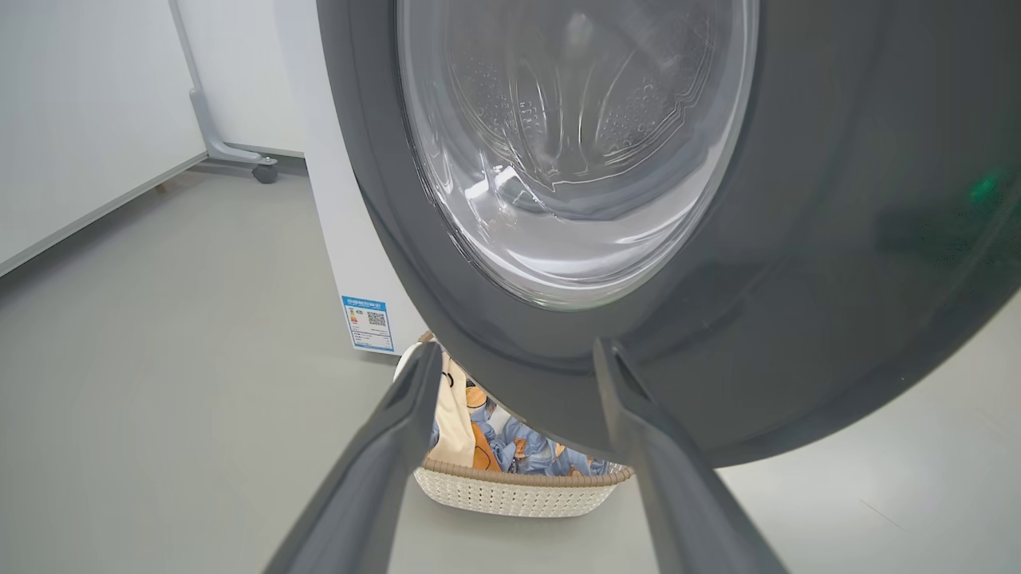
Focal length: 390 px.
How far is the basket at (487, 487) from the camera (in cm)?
43.1
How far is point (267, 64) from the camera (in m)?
0.92
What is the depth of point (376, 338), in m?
0.62
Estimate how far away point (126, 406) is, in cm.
54.1
